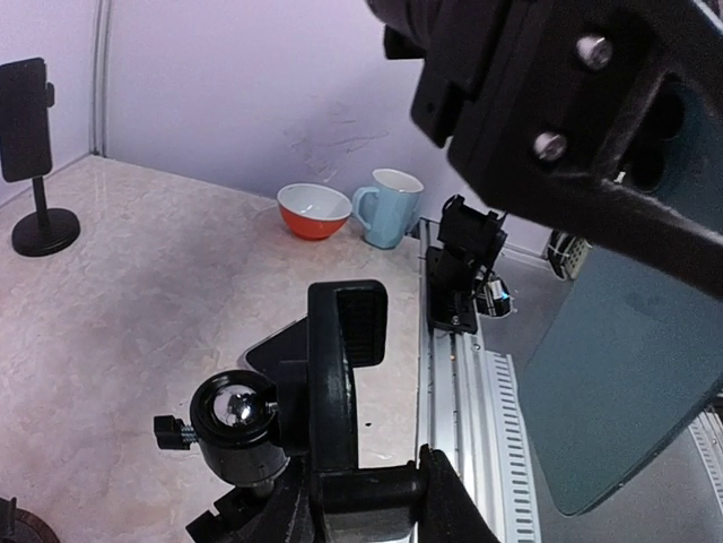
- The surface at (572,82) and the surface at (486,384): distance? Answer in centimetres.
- 43.8 centimetres
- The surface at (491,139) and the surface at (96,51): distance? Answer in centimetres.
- 89.6 centimetres
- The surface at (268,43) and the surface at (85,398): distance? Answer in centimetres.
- 61.5 centimetres
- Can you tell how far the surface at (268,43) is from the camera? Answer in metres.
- I'd say 0.612 metres.
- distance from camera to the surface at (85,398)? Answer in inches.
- The camera is 11.7 inches from the surface at (85,398).
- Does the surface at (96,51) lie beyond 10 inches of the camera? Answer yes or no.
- Yes
